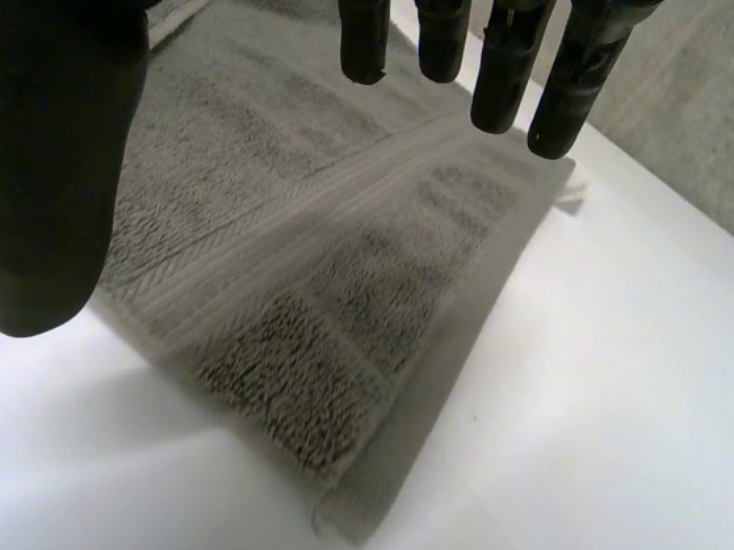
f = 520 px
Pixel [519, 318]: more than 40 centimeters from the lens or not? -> no
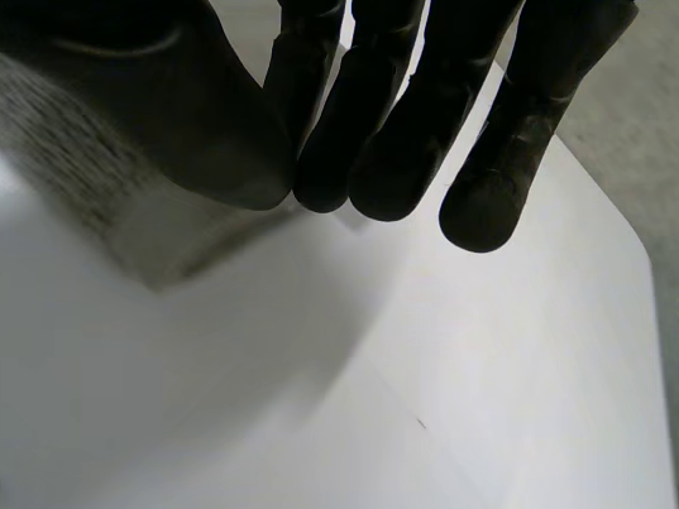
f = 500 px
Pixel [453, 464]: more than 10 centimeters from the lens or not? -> yes
